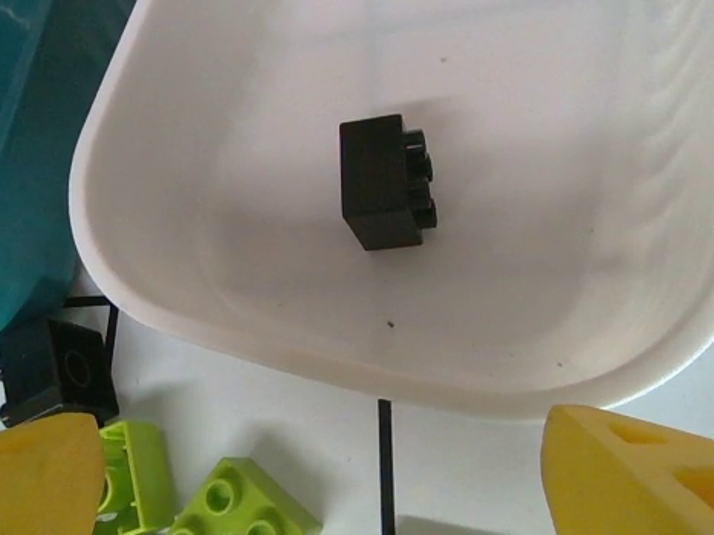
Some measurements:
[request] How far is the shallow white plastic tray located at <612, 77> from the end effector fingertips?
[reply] The shallow white plastic tray located at <612, 77> is 16.5 cm away.
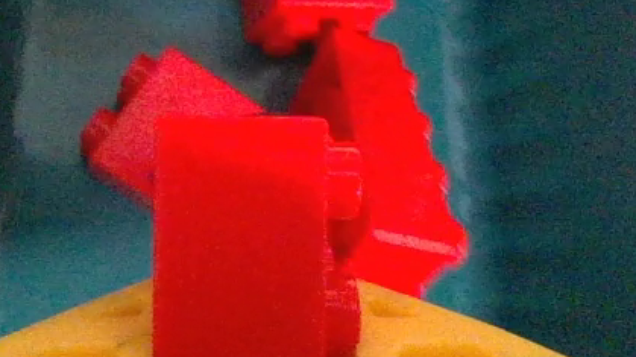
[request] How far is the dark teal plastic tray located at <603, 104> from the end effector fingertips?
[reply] The dark teal plastic tray located at <603, 104> is 10.9 cm away.
